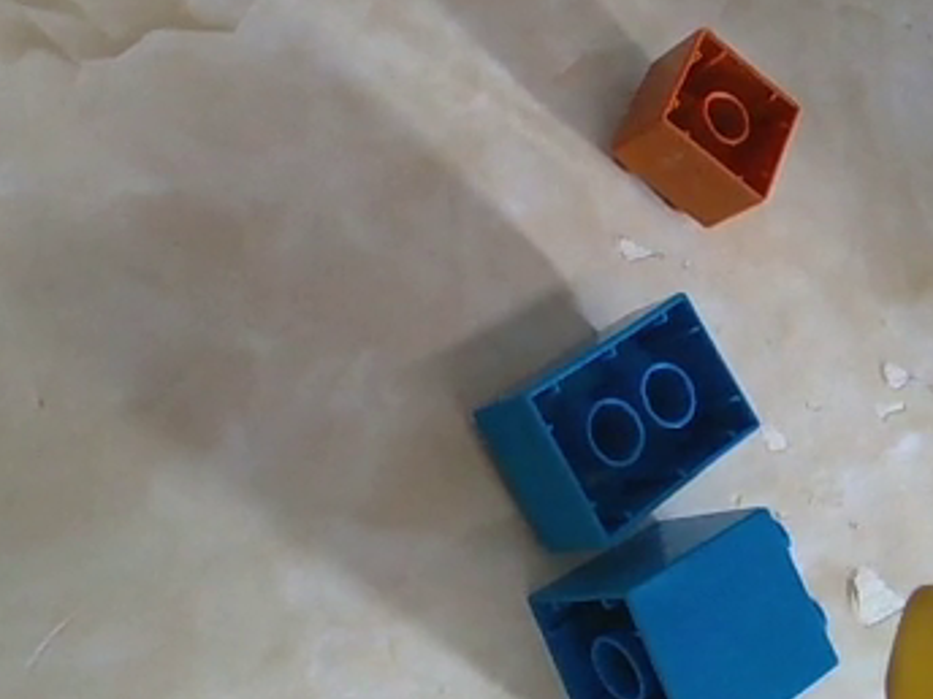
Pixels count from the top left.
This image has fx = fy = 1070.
Prompt: Measuring distance in pixels from the image's bottom edge, which of the blue brick at (684, 632) or the orange lego at (709, 128) is closer?
Response: The blue brick

Prompt: Suppose the picture is rotated 270 degrees clockwise. Is the orange lego at (709, 128) then in the bottom or top half?
Response: Top

Prompt: Poking the orange lego at (709, 128) so it moves toward the image's vertical centre line: left or right side?
Response: Right

